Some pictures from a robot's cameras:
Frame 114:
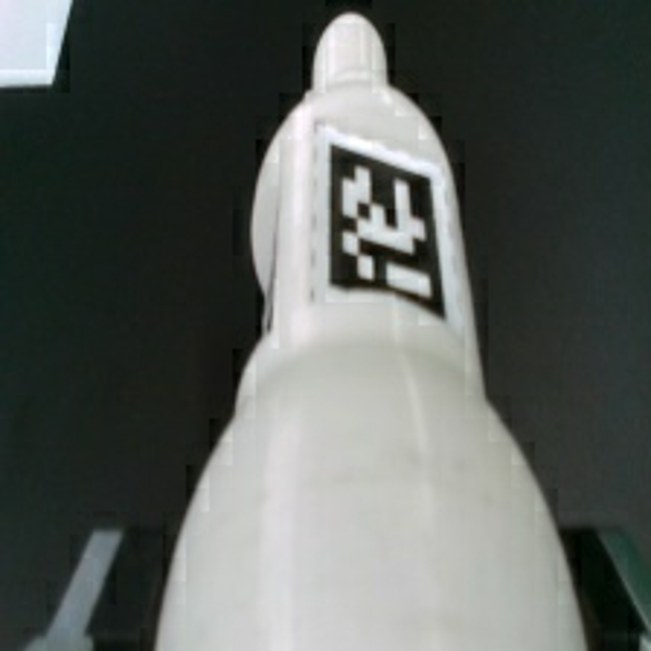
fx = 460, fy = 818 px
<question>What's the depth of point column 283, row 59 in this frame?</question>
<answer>It's about 15cm away.</answer>
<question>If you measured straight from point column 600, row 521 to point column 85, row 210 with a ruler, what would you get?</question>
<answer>The distance is about 15cm.</answer>
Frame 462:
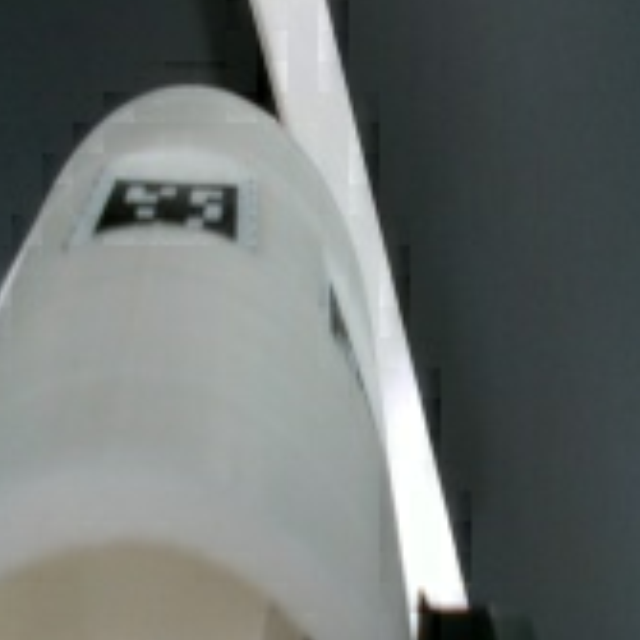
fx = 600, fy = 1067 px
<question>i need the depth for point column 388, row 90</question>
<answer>Point column 388, row 90 sits about 23cm away.</answer>
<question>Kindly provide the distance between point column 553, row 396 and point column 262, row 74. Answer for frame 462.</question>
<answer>13cm or so.</answer>
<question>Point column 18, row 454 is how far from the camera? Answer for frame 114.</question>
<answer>Roughly 11cm from the viewpoint.</answer>
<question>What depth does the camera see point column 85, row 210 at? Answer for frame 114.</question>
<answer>The depth is 14cm.</answer>
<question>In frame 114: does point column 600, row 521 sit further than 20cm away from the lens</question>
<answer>No.</answer>
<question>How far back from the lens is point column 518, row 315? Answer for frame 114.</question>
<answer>12cm.</answer>
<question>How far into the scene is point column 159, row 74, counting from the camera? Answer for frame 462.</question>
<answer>About 22cm.</answer>
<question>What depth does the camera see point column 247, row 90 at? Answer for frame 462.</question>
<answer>Depth: 22cm.</answer>
